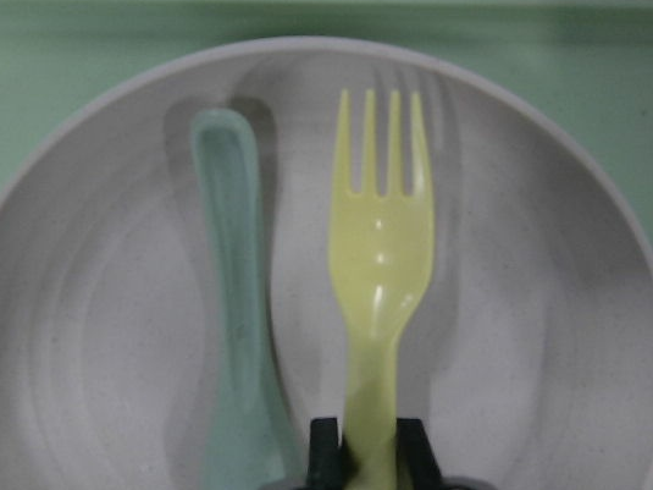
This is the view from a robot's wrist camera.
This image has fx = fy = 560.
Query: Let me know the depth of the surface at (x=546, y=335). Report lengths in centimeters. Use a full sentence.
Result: Looking through the camera, the surface at (x=546, y=335) is about 17.3 centimeters away.
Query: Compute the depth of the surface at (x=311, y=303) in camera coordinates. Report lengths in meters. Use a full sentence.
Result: Along the camera's viewing axis, the surface at (x=311, y=303) is 0.170 meters out.
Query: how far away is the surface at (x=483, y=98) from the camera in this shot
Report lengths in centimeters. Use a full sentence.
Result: The surface at (x=483, y=98) has a depth from the camera of 14.1 centimeters.
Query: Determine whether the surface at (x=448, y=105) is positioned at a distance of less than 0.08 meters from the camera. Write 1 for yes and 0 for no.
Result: 0
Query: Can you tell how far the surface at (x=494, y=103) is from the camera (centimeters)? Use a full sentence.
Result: Relative to the camera, the surface at (x=494, y=103) sits at a depth of 14.1 centimeters.
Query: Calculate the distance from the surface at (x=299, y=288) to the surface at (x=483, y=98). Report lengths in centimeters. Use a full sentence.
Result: Between the surface at (x=299, y=288) and the surface at (x=483, y=98), the distance is 7.4 centimeters.
